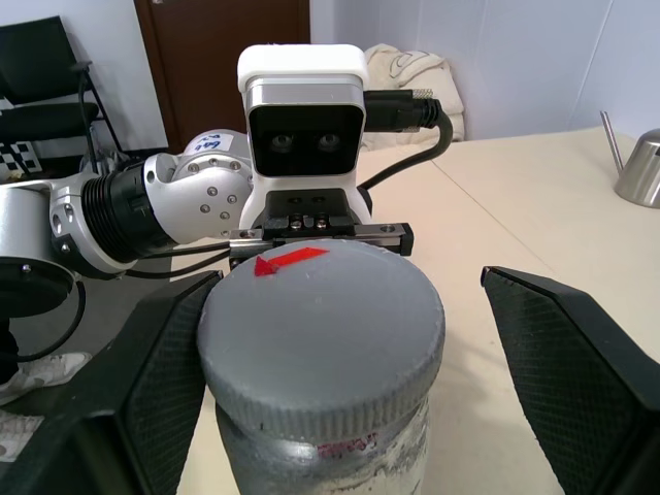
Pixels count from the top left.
- What's the distance to the lid at pixel 321,334 from the camera position?
A) 76 millimeters
B) 36 millimeters
- A
- Find the depth of point 596,310.
A) 108 millimeters
B) 70 millimeters
- B
- Need depth of point 350,311 from the camera.
A) 80 millimeters
B) 30 millimeters
C) 49 millimeters
D) 129 millimeters
- A
- Distance, the lid at pixel 321,334 to point 171,236?
A) 286 millimeters
B) 202 millimeters
- B
- how far is point 350,311 from point 358,481 in real life
A) 31 millimeters
B) 66 millimeters
- A
